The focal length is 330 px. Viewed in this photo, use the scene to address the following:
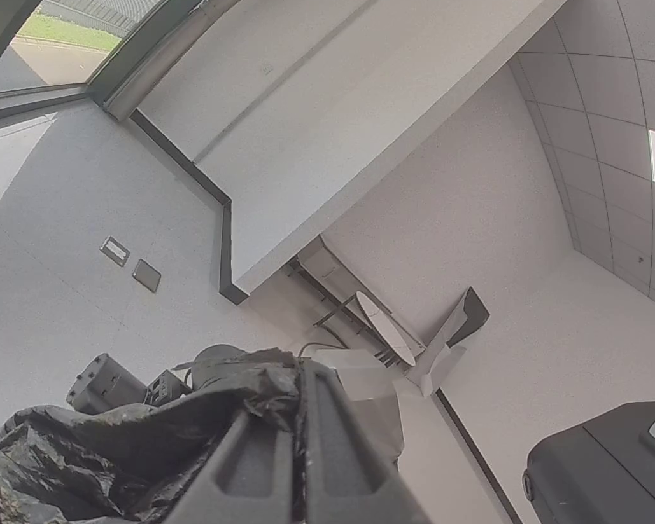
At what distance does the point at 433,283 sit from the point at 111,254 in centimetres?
319.3

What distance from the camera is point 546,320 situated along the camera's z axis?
3993 millimetres

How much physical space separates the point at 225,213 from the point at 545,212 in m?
3.70

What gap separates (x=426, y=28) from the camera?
2204mm

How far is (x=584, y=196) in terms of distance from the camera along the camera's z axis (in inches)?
126.49

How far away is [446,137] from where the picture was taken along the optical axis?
2858mm

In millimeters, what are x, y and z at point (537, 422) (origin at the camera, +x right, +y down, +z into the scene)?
(2469, 1961, 3471)

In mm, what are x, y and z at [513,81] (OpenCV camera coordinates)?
(1939, -1721, 2783)

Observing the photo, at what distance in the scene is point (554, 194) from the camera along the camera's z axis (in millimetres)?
3601

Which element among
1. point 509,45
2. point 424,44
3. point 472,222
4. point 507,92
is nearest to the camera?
point 509,45

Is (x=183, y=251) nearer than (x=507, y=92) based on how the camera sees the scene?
Yes

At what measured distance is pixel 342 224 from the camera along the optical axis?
295.2 cm

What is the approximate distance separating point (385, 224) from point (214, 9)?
7.573ft

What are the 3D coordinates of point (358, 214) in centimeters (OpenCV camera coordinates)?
(28.0, -42.2, 297.0)

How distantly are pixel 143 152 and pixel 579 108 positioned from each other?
359.7 cm

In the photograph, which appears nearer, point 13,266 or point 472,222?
point 13,266

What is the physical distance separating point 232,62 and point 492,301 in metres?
3.97

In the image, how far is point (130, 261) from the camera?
121.3 centimetres

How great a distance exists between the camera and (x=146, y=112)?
2.10 metres

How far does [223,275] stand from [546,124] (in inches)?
133.55

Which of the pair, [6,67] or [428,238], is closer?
[6,67]

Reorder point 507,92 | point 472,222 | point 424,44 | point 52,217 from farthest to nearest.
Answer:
1. point 472,222
2. point 507,92
3. point 424,44
4. point 52,217

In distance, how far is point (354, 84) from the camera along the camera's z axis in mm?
2377
